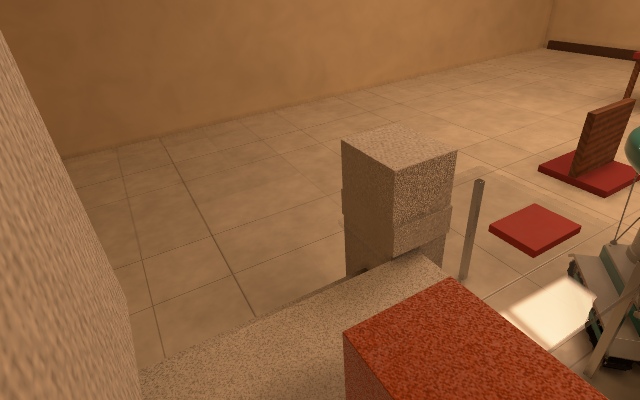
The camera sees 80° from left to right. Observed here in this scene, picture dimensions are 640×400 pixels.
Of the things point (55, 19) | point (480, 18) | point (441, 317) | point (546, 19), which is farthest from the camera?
point (546, 19)

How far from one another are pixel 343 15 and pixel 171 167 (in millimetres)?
2469

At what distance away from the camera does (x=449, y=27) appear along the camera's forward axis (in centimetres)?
487.6

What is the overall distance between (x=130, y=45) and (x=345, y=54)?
2.210m

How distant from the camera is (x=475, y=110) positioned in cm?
378.2

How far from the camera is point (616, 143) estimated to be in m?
2.535

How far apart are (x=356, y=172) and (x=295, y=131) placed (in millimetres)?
2571

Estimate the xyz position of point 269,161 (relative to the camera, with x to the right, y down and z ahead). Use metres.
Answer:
(-0.411, -0.313, 3.096)

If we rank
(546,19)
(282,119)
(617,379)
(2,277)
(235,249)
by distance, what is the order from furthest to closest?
1. (546,19)
2. (282,119)
3. (235,249)
4. (617,379)
5. (2,277)

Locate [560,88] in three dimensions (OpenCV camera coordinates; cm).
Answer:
(265.0, -122.9, 419.0)

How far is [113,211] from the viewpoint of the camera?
2.588 m

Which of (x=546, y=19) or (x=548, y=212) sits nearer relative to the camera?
(x=548, y=212)

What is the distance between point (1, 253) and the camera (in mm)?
318

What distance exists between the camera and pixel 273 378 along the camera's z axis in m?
0.826

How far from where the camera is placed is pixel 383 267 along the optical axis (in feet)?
3.611

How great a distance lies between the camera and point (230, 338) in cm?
92.3

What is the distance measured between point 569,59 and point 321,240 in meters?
5.069

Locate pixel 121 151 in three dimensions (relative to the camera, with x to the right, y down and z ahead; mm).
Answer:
(-1817, -444, 3481)

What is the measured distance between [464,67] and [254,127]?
3203mm

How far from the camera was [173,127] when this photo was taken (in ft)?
12.278

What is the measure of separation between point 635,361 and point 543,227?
69.2 cm

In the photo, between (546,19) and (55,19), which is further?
(546,19)

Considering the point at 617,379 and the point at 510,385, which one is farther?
the point at 617,379
